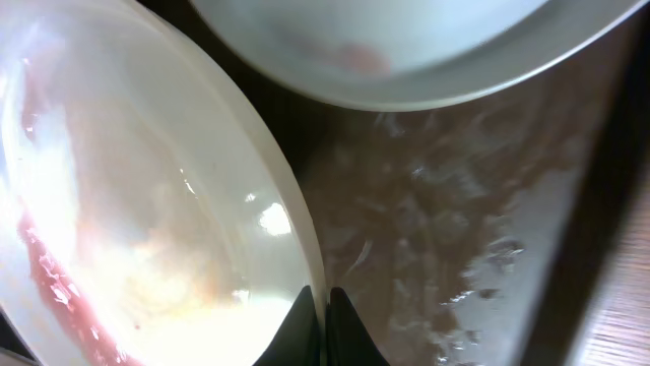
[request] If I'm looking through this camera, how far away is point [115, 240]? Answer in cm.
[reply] Roughly 12.1 cm
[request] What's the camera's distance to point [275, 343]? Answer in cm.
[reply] Roughly 6.3 cm
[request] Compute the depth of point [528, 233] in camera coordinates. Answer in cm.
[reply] Roughly 13.1 cm
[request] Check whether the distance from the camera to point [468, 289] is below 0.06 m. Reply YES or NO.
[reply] NO
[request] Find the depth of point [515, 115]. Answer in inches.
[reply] Roughly 5.0 in
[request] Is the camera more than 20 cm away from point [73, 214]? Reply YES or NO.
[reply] NO
